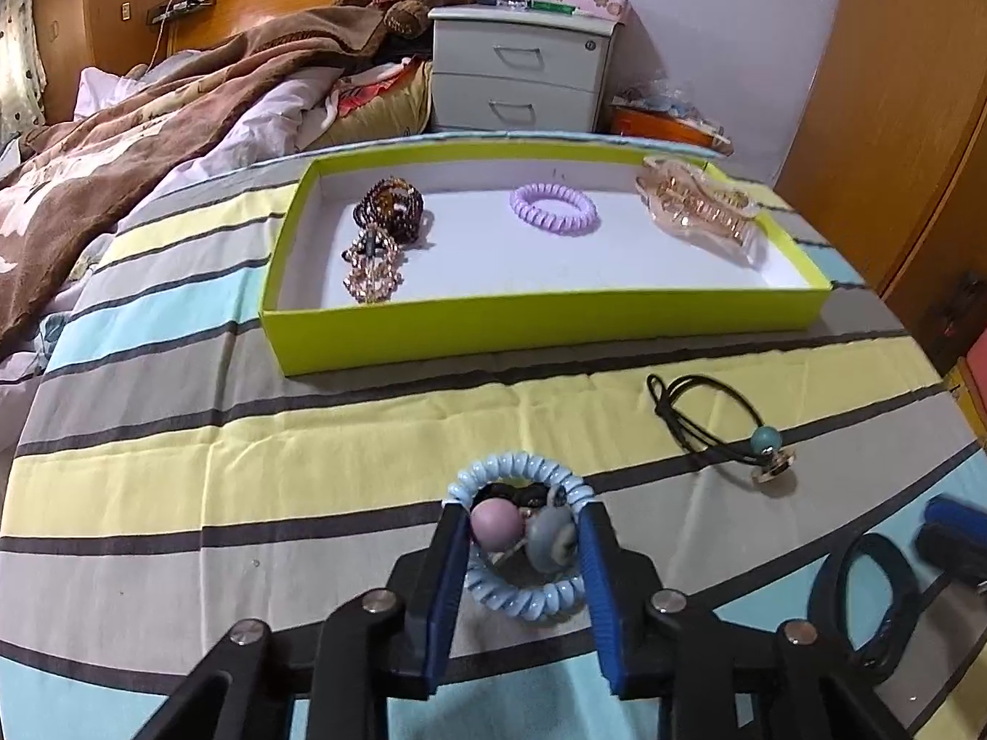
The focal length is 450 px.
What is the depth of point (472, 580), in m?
0.123
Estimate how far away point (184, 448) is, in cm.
13.9
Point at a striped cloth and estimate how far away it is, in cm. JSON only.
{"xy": [187, 489], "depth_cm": 12.9}
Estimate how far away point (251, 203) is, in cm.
24.6
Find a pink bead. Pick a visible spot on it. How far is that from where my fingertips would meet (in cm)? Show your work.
Where the fingertips would meet: at (520, 517), depth: about 13.1 cm
Pink bead: at (497, 525), depth: about 11.7 cm
Ahead = object depth - fingertip depth = 11.7 - 13.1 = -1.4 cm
Right of the fingertips: about -0.6 cm
Down from the fingertips: about -0.1 cm
Straight-line distance = sqrt(ahead^2 + right^2 + down^2) = sqrt((-1.4)^2 + (-0.6)^2 + (-0.1)^2) = 1.5 cm
